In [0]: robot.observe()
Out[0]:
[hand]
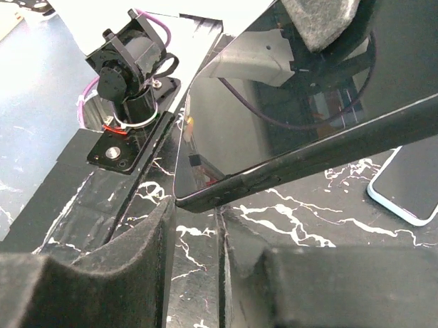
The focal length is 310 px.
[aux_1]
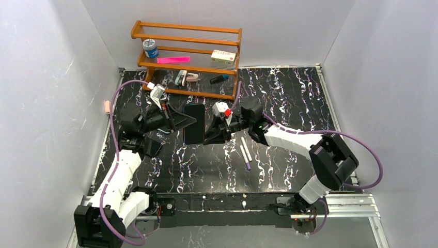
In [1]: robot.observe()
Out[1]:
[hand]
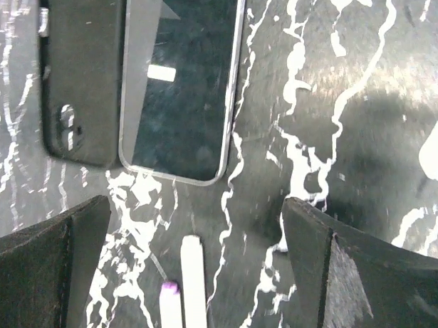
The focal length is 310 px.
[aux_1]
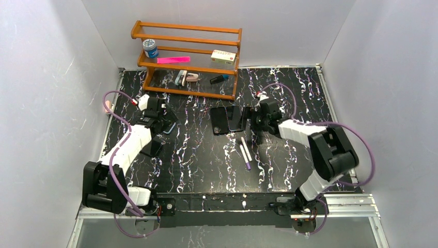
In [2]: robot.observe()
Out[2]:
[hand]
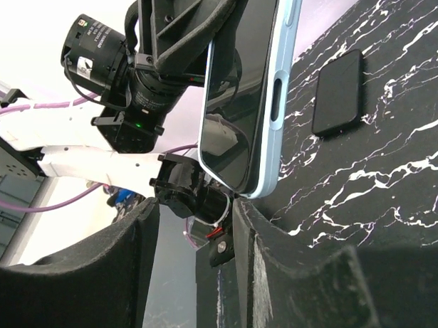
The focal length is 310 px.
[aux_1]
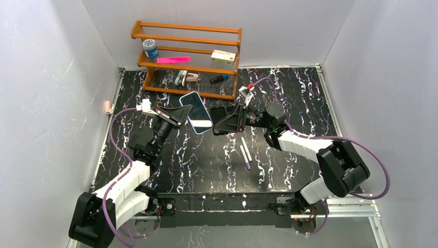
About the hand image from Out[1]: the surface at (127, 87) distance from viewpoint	19.6 centimetres
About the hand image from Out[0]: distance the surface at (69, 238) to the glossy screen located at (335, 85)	36.5 centimetres
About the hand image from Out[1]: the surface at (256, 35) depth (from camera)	16.2 centimetres
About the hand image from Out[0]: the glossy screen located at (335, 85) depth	7.8 centimetres
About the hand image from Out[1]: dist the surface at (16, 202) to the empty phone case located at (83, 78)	13.8 centimetres
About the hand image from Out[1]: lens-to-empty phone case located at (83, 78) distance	21.0 centimetres
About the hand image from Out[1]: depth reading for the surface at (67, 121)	22.4 centimetres
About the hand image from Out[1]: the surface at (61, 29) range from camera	21.3 centimetres
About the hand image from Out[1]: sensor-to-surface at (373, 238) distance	9.3 centimetres
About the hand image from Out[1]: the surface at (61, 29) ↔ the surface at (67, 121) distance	6.4 centimetres
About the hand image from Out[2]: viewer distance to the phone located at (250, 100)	15.4 centimetres
